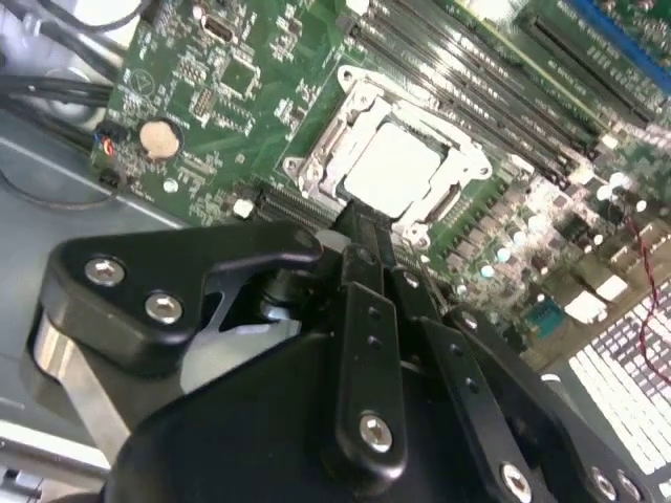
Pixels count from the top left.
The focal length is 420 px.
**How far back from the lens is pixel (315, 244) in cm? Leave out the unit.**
11.7

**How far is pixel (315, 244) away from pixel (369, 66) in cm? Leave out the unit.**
13.1

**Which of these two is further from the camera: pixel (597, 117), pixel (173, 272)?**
pixel (597, 117)

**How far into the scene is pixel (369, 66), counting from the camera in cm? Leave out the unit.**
20.9

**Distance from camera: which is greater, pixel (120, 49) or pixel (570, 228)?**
pixel (570, 228)

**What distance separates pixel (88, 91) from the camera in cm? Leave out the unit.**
22.1

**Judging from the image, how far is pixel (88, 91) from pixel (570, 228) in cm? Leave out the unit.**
29.0

